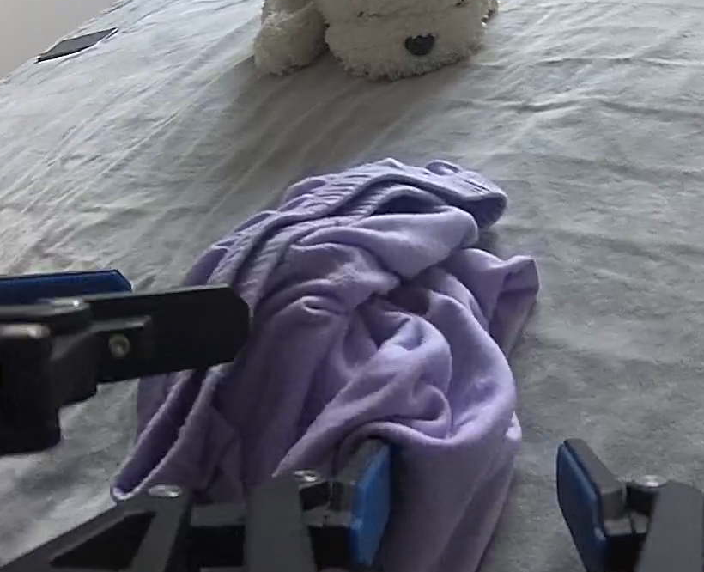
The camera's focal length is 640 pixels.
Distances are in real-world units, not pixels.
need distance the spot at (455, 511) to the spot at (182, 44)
About 72.1 centimeters
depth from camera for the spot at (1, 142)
About 70.2 centimeters
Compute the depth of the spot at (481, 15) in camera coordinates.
About 43.6 centimeters
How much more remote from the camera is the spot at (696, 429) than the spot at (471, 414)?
About 2.5 centimeters
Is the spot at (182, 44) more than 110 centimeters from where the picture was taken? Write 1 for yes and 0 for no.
0
